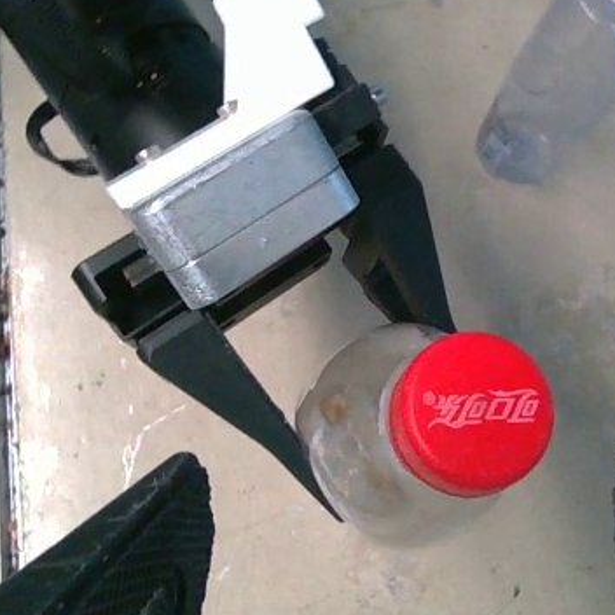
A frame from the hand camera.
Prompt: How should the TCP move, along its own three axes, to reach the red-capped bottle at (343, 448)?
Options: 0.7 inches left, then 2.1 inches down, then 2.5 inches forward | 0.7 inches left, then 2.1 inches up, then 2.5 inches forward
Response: 0.7 inches left, then 2.1 inches down, then 2.5 inches forward

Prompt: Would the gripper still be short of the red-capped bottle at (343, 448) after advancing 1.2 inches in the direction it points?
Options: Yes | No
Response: Yes

